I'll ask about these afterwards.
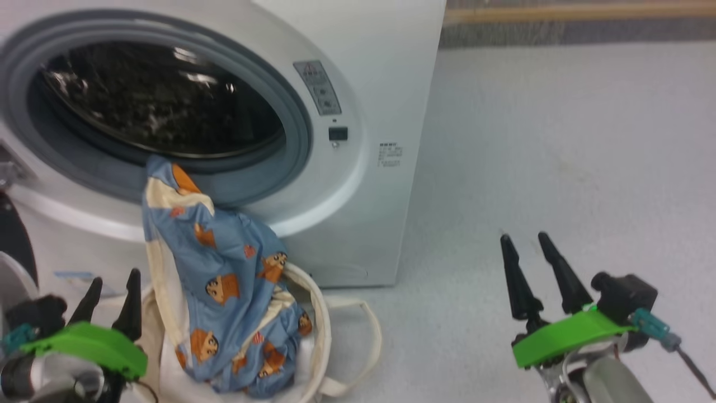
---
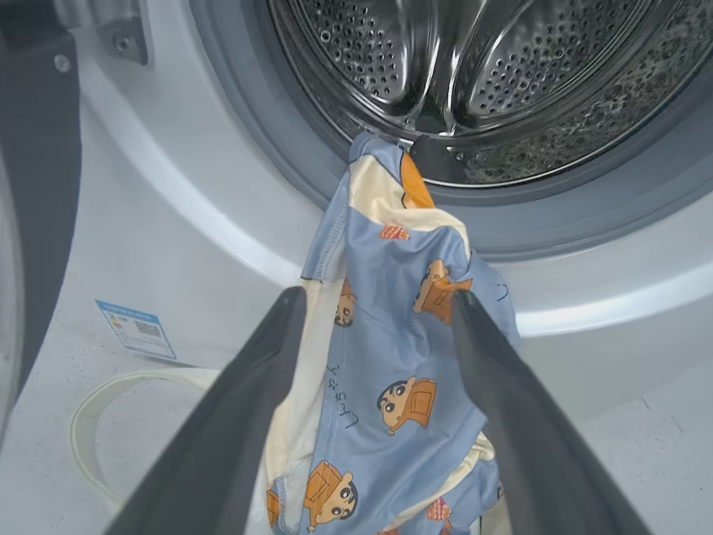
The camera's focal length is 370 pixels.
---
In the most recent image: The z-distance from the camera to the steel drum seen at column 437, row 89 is 53.1 cm.
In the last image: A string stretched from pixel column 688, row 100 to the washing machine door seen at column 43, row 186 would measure 38.1 cm.
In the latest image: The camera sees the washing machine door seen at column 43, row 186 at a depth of 18.1 cm.
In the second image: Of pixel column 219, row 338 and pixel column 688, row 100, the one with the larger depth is pixel column 219, row 338.
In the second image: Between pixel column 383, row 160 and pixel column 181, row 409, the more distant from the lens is pixel column 181, row 409.
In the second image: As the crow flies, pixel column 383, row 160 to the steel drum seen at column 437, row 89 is 34.7 cm.
